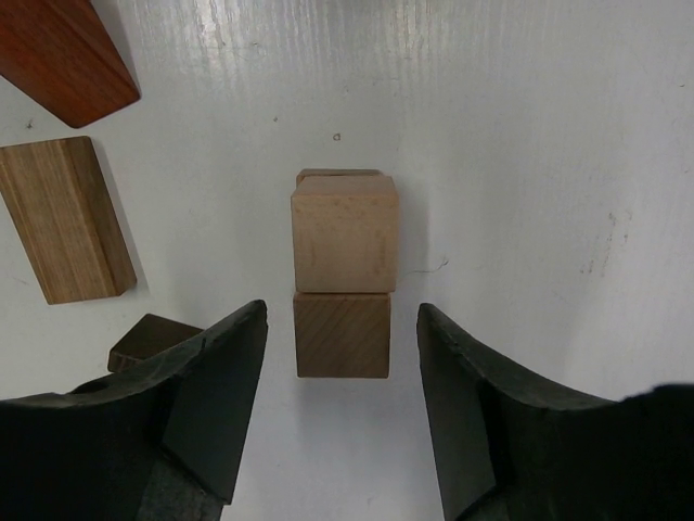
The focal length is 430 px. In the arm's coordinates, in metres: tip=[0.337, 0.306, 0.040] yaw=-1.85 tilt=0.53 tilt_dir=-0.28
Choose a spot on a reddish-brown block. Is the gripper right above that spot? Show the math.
Reddish-brown block: pixel (341, 330)
Going straight down, the gripper lands at: (340, 311)
Gap right in the picture ≈ 0.001 m
Gap up in the picture ≈ 0.002 m
Picture right, in the arm's axes = (cos(yaw), sin(yaw)) = (cos(-1.85), sin(-1.85)) = (-0.276, -0.961)
Picture up, in the arm's axes = (-sin(yaw), cos(yaw)) = (0.961, -0.276)
Move = gap right * picture right + gap up * picture up = 0.001 * (-0.276, -0.961) + 0.002 * (0.961, -0.276) = (0.002, -0.002) m
Goal = tip + move = (0.337, 0.306) + (0.002, -0.002) = (0.339, 0.304) m
Length of the move = sqrt(0.002^2 + (-0.002)^2) = 0.003 m
Lined up (within 0.02 m)? 0.003 < 0.02, so yes
